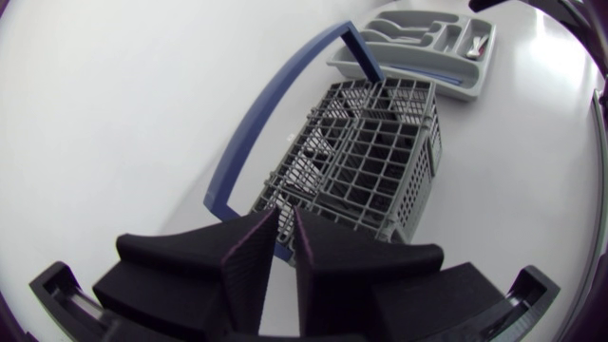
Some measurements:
Operator: distance from the basket located at (370, 157) to the spot at pixel (283, 58) (centimetres)? Round it.
Robot: 64 centimeters.
Operator: Is the spot at pixel (464, 193) or is the spot at pixel (372, 218) the farther one from the camera?
Robot: The spot at pixel (464, 193).
Operator: Could you estimate how far the basket located at (370, 157) is from the camera (centimetres)? Round it.
Robot: 18 centimeters.
Operator: Could you check which is nearer to the camera, the spot at pixel (156, 179) or the spot at pixel (351, 185)?
Robot: The spot at pixel (351, 185).
Operator: Does the camera see the spot at pixel (283, 58) from a shorter distance than the spot at pixel (206, 100)? Answer yes or no.
Robot: No.
Operator: Camera-to-spot at pixel (330, 50) range (centimetres)? Round it.
Robot: 65 centimeters.
